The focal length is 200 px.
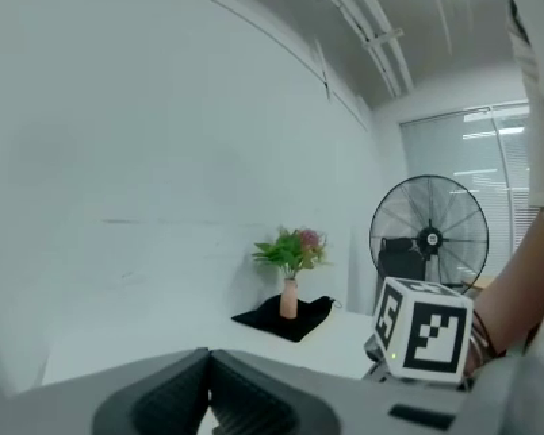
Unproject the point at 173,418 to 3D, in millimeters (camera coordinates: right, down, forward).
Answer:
(-35, 82, 52)

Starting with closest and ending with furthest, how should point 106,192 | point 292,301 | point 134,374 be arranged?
point 134,374
point 106,192
point 292,301

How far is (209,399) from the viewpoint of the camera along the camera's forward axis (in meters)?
0.080

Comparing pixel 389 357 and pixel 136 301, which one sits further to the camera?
pixel 136 301

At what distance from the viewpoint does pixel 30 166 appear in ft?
0.786

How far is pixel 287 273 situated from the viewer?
70.3 centimetres

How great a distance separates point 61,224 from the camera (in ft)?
0.935

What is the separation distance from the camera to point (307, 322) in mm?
611

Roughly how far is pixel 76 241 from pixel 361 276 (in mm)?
1858

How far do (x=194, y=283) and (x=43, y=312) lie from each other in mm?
389

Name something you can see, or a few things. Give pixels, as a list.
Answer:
- fan (429, 242)

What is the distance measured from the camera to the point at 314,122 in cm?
121.1

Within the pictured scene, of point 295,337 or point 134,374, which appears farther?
point 295,337

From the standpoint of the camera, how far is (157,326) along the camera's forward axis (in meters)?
0.419

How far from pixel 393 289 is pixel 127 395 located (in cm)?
20.8

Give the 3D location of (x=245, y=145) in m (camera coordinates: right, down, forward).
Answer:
(-0.088, -0.267, 0.742)

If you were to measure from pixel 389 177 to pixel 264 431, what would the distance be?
3.062 metres

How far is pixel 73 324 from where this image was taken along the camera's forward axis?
0.873 ft
